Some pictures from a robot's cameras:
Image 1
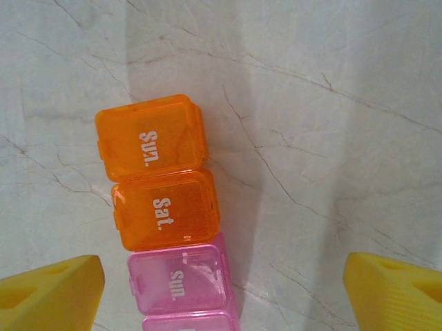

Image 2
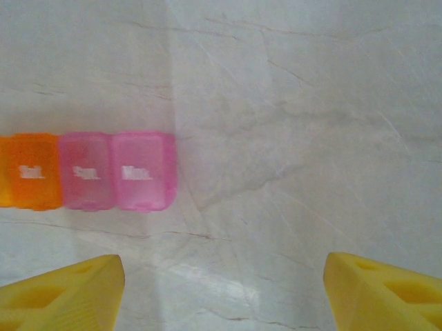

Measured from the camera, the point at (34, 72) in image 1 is 13 cm away.
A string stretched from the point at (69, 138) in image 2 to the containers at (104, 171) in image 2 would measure 2 cm.
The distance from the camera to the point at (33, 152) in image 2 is 14 cm.
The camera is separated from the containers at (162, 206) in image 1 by 11 cm.
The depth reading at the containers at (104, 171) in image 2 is 13 cm.
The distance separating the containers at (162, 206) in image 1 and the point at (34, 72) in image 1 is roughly 9 cm.
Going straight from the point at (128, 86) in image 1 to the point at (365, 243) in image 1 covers 13 cm.
